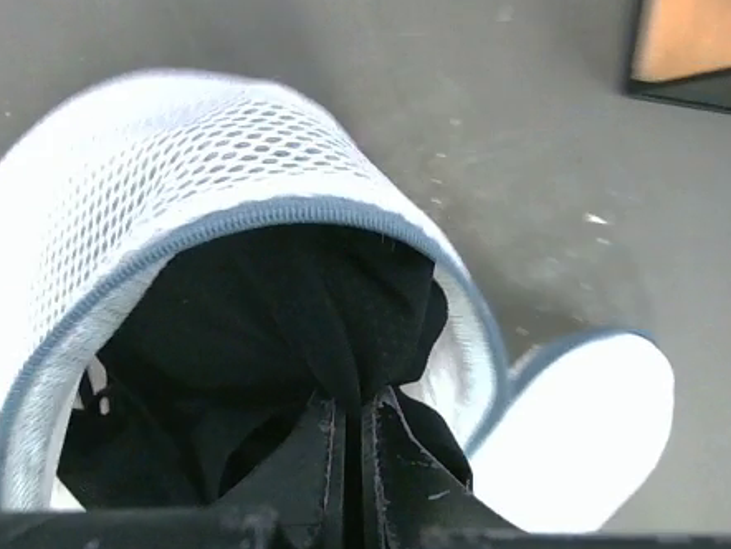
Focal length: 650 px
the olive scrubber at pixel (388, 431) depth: Not in this picture
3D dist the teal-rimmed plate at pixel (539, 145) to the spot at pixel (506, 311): Teal-rimmed plate not visible
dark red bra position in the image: No dark red bra in view
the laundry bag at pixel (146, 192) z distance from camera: 130 mm
